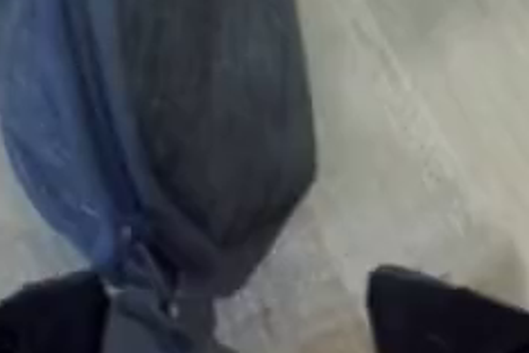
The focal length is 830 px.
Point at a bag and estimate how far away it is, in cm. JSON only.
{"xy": [143, 32], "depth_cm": 15.8}
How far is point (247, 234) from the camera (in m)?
0.22
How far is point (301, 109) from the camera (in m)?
0.22
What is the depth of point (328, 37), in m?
0.24
